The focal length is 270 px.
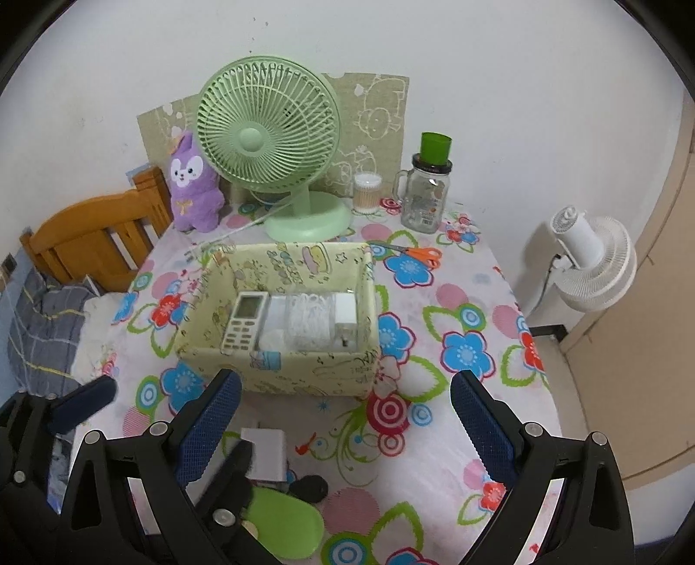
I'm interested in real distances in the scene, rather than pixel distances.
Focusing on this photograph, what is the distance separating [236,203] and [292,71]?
0.413 metres

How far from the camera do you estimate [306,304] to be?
338mm

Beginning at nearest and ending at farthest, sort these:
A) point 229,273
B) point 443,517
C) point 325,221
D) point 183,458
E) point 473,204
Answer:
point 183,458 < point 443,517 < point 229,273 < point 325,221 < point 473,204

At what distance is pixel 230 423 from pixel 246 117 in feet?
1.202

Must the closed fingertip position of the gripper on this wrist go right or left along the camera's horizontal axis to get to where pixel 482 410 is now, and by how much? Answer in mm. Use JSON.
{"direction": "right", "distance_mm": 46}

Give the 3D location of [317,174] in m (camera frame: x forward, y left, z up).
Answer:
(0.355, 0.041, 0.176)

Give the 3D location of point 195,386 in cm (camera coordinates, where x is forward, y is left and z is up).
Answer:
(29.1, 19.3, -11.4)

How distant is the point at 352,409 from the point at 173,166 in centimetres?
56.3

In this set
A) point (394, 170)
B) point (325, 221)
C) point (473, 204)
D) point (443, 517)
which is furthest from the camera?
point (473, 204)

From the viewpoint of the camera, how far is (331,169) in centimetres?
53.7

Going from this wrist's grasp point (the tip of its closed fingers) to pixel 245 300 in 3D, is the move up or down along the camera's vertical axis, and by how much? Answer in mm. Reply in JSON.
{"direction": "up", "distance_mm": 32}

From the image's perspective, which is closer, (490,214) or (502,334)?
(502,334)

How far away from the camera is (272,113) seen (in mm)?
254

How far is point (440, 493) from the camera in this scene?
214mm

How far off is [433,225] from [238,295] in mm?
359

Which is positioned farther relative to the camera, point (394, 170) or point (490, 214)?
point (490, 214)

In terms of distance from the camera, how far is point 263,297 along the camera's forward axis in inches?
13.93

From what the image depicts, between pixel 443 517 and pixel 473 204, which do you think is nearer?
pixel 443 517

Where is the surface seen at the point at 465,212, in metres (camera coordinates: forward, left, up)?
(0.549, -0.276, 0.196)

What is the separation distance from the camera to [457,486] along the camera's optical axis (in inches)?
8.53

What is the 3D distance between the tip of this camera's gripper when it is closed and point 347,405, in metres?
0.179

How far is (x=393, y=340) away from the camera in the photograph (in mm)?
341

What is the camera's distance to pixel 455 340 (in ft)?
1.112

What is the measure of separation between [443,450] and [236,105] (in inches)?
18.37

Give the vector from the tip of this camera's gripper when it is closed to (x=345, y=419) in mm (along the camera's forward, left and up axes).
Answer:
(145, 1, -98)

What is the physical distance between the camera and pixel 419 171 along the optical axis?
1.342ft

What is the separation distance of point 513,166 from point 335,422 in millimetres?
667
